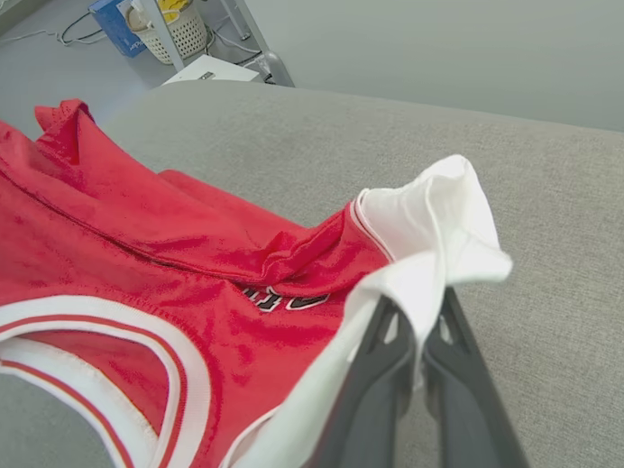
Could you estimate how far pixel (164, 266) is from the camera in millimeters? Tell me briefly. 272 mm from the camera.
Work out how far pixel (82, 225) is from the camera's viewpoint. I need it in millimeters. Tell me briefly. About 270 mm.
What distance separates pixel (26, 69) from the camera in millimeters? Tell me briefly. Looks like 2299 mm.
